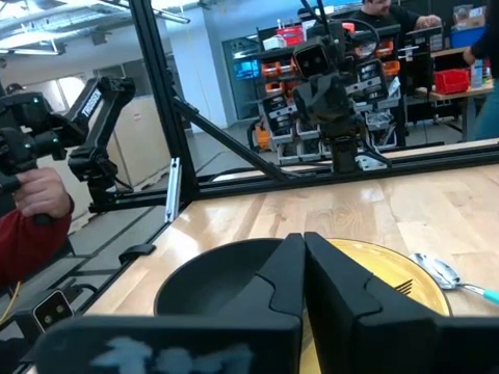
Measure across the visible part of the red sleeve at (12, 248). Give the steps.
True size ≈ 11.6 cm
Endpoints: (6, 215), (18, 281)
Size in the image = sqrt((18 - 6)^2 + (281 - 215)^2) = 67 px
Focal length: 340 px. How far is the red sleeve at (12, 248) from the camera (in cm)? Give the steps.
Depth = focal length * true size / size in the image = 340 * 11.6 / 67 = 58.9 cm
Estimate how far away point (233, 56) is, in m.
4.96
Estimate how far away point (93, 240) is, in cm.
291.0
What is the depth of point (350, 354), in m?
0.06
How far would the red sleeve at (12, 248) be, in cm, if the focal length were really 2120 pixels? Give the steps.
Depth = focal length * true size / size in the image = 2120 * 11.6 / 67 = 367.0 cm
